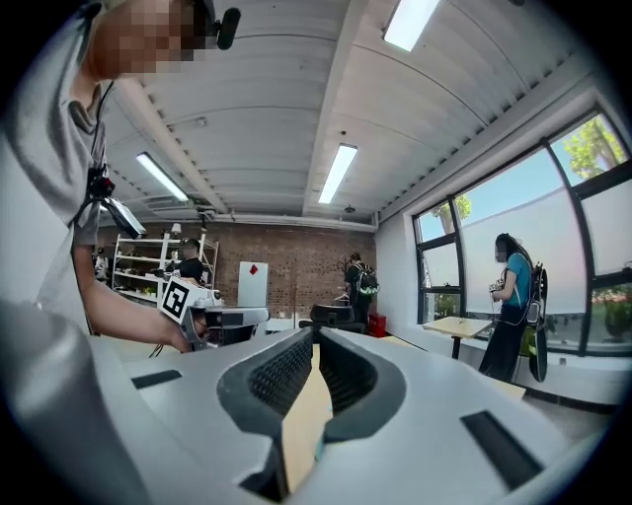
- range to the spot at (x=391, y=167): 1.92 meters
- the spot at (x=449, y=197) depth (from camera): 1.86 meters
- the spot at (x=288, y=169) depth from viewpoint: 2.09 meters
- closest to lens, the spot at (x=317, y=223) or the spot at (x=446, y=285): The spot at (x=446, y=285)
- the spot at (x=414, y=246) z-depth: 2.64 meters
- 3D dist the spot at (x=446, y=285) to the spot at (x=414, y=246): 0.97 meters
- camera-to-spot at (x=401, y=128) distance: 1.26 meters
